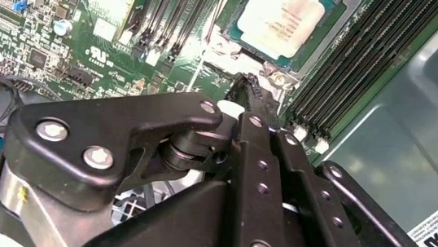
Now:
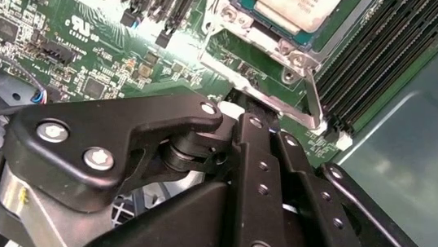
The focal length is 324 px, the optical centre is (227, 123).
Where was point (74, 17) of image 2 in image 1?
[93, 47]
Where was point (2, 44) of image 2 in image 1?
[34, 70]
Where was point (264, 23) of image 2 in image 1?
[250, 50]
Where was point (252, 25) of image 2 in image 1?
[240, 52]
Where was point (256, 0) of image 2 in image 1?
[242, 32]
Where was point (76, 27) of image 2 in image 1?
[94, 55]
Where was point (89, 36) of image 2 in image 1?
[105, 62]
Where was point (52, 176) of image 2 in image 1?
on the gripper
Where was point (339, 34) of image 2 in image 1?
[313, 57]
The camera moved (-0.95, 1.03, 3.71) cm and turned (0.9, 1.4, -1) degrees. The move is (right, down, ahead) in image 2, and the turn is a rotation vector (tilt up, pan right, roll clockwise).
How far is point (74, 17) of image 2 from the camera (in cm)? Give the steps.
In image 1: (93, 47)
Lens distortion: small
Without the rotation = (93, 47) rotated by (-0.9, -1.4, 1) degrees = (85, 49)
Parallax in y = 49 − 17 = 32 px
Pixels from centre = 49 − 123 = -74 px
Depth = (focal length × move down − pixels from centre × move ahead) ÷ parallax = (324 × 1.03 − (-74) × 3.71) ÷ 32 = (333.72 − (-274.54)) ÷ 32 = 608.26 ÷ 32 = 19.0 cm
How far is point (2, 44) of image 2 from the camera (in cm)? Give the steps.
In image 1: (34, 70)
Lens distortion: small
Without the rotation = (34, 70) rotated by (-0.9, -1.4, 1) degrees = (25, 71)
Parallax in y = 71 − 44 = 27 px
Pixels from centre = 71 − 123 = -52 px
Depth = (focal length × move down − pixels from centre × move ahead) ÷ parallax = (324 × 1.03 − (-52) × 3.71) ÷ 27 = (333.72 − (-192.92)) ÷ 27 = 526.64 ÷ 27 = 19.5 cm
